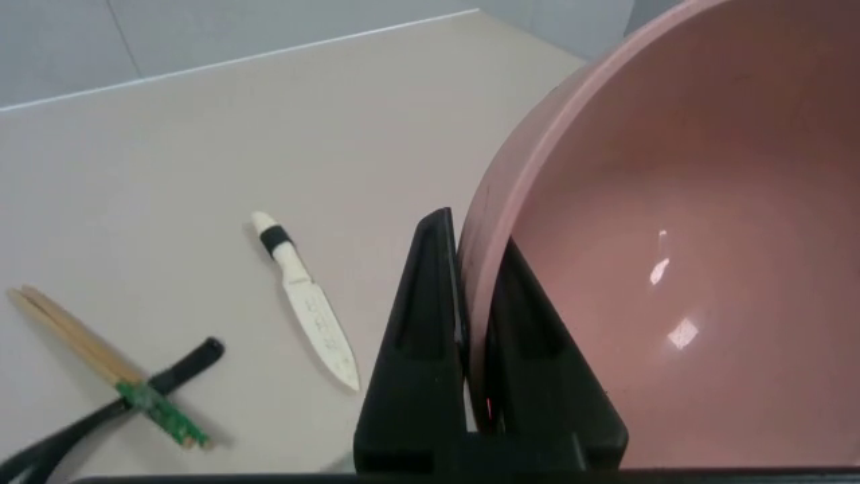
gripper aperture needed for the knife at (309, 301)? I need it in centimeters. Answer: about 2.6 centimetres
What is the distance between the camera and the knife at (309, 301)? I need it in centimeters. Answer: about 35.4 centimetres
